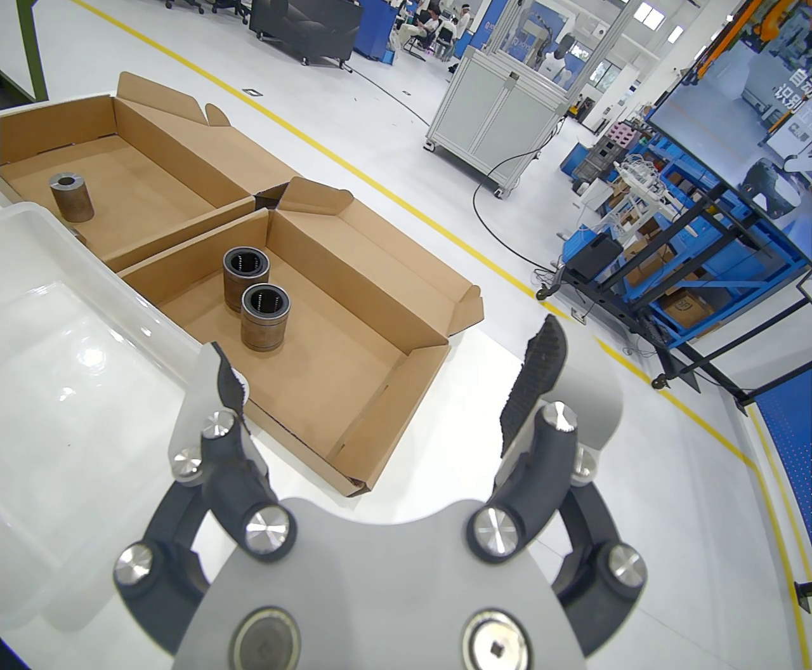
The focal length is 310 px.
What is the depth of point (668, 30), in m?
4.292
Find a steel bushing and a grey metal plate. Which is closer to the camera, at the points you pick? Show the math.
Steel bushing: at (246, 266), depth ≈ 37.6 cm
Grey metal plate: at (370, 596), depth ≈ 4.9 cm
Compare the depths: 4.9 < 37.6
Answer: grey metal plate
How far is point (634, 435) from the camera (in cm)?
154.6
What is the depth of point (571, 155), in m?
4.473
